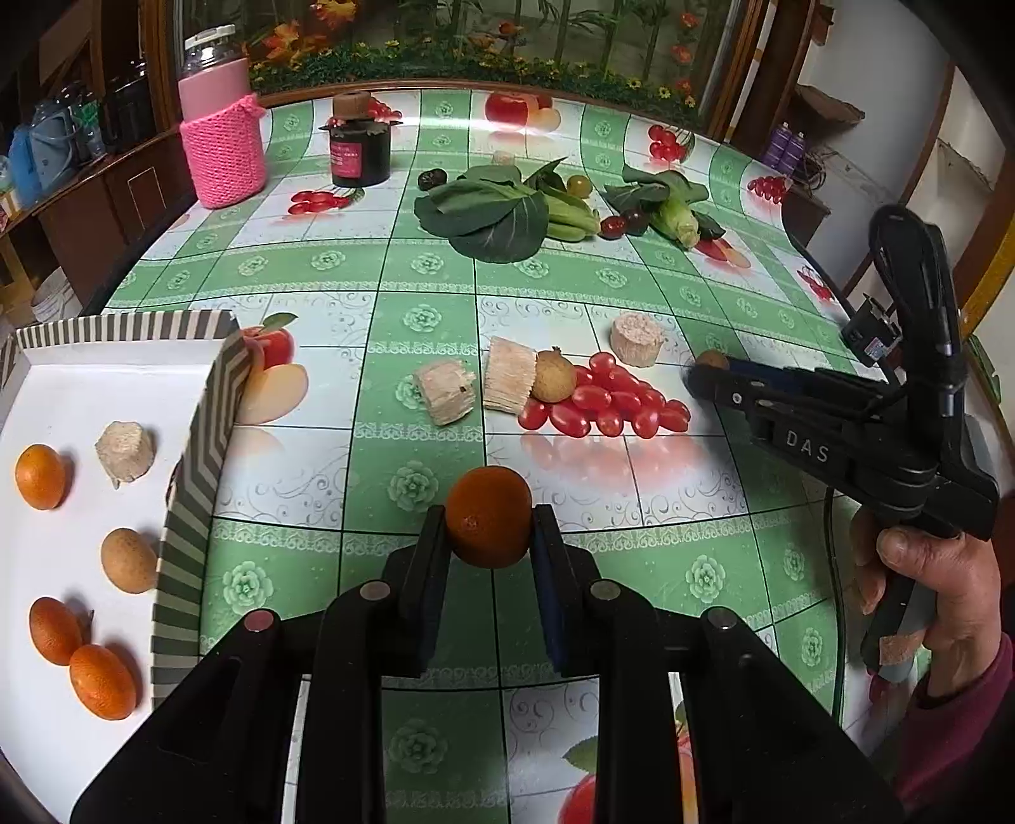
If this photo were flipped left-to-right, would the pale cut block at (x=509, y=379) appear to the left or right of the pink knitted jar? left
If motion from the pale cut block at (x=509, y=379)'s position to the pink knitted jar's position continued one more equal step, would it end up to the right or left of the pink knitted jar? left
If each object's y is its pixel distance from the top edge of the image, which is farther from zero, the pink knitted jar or the orange at (x=488, y=510)? the orange
If this scene were split into depth-ordered layers for compositing, would the layer for the orange at (x=488, y=510) sit above the layer for the pink knitted jar? yes
If you rotated this photo by 180 degrees, would the pale cut block at (x=509, y=379) be the higher of the two, compared with the pink knitted jar? yes
